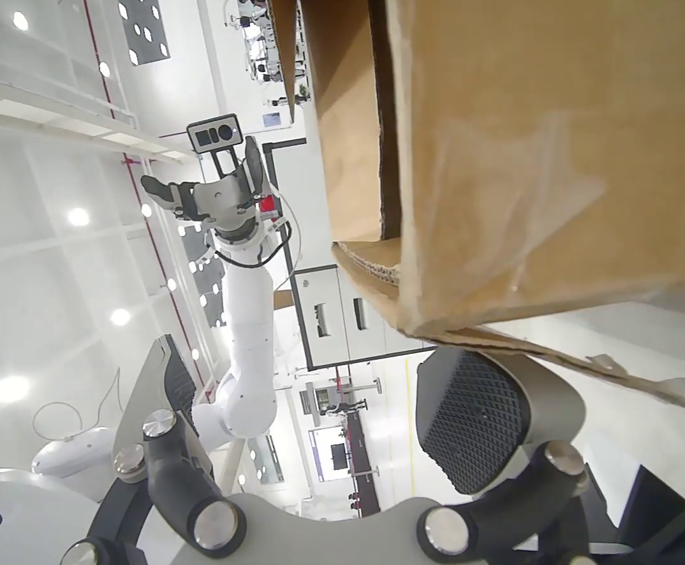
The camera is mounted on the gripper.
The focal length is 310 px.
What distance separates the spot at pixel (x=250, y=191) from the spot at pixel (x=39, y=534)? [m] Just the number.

0.414

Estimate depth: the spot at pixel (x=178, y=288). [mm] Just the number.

5859

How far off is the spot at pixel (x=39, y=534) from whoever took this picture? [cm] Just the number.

25.7

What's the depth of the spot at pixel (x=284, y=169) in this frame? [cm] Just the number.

86.9

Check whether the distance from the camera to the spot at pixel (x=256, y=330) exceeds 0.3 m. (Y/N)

Y.

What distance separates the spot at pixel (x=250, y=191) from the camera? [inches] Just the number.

15.3

